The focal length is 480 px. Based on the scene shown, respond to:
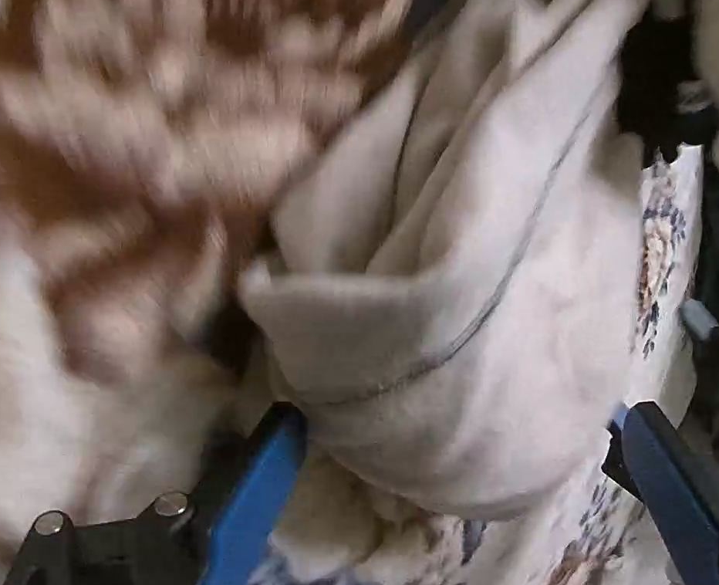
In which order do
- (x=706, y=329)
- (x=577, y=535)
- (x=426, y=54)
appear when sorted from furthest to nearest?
(x=577, y=535) > (x=706, y=329) > (x=426, y=54)

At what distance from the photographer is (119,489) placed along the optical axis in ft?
0.370

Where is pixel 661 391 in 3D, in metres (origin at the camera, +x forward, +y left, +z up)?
(0.515, -0.386, -0.135)

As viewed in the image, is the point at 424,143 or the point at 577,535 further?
the point at 577,535

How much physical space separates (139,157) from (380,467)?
0.334 feet

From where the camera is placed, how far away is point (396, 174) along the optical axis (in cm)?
14.1

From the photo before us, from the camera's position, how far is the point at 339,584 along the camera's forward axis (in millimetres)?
184

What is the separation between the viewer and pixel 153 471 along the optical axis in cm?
12.0

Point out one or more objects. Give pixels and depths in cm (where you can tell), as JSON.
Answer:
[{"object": "cream garment", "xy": [458, 309]}, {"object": "floral blanket", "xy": [96, 77], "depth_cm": 8.7}]

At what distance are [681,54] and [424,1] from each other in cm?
21.0

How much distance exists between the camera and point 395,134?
140 millimetres

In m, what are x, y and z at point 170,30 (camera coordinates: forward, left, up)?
(0.095, 0.049, 0.061)

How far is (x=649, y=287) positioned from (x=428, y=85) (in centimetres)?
35.8

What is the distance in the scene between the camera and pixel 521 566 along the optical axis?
1.064 ft

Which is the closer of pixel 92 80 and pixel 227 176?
pixel 92 80

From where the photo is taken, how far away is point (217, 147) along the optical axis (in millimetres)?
113

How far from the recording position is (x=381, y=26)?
0.439ft
